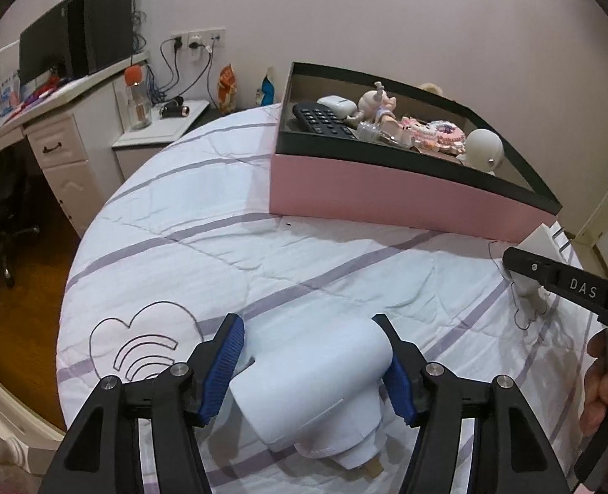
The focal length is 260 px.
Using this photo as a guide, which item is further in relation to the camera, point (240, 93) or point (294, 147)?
point (240, 93)

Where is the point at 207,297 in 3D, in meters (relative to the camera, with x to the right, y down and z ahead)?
(-0.049, 0.025, 0.122)

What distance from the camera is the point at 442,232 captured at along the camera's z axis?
0.183 metres

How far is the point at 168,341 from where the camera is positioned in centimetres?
10.4

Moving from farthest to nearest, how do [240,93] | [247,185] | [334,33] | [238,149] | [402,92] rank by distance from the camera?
1. [240,93]
2. [334,33]
3. [402,92]
4. [238,149]
5. [247,185]

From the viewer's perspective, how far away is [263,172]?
196 millimetres

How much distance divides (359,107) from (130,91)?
885 millimetres

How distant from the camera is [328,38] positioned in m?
0.786

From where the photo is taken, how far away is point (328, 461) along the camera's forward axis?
0.263 feet

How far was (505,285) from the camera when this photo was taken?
0.514 ft

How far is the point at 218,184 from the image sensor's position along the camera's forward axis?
7.03 inches

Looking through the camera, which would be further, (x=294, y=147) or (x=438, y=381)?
(x=294, y=147)

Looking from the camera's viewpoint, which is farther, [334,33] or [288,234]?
[334,33]

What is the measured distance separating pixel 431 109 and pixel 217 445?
435 millimetres

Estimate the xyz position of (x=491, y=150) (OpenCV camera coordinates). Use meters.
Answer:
(0.175, -0.091, 0.180)

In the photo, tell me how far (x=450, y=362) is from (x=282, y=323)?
96mm

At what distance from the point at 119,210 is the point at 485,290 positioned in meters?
0.273

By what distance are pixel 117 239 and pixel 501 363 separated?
261 millimetres

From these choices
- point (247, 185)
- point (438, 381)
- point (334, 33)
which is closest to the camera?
point (438, 381)

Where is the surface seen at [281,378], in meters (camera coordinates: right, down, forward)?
(-0.007, 0.039, 0.069)

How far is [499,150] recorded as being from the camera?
7.04 inches

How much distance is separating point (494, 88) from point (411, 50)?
1.659 feet

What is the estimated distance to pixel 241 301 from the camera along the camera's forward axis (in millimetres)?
125
